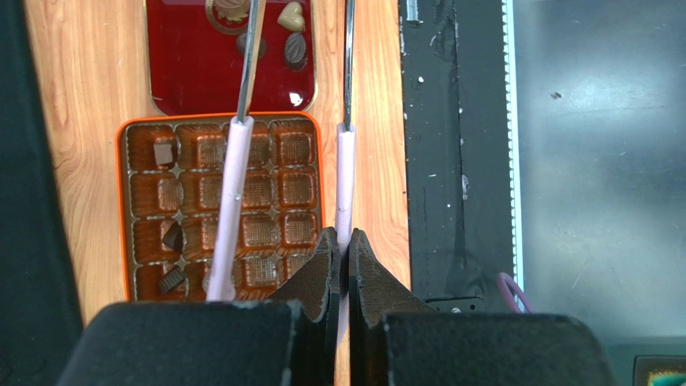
The distance between the lens and the chocolate near 295,50 is 36cm.
The camera is separated from the surface at 141,187 by 32cm.
The camera is separated from the surface at 38,327 by 35cm.
The range from the camera to the surface at 438,281 is 39cm.
In camera coordinates, the surface at 393,134 has a depth of 38cm.
The surface at 64,201 lies at roughly 36cm from the camera.
Measured from the camera, the surface at 656,119 is 40cm away.
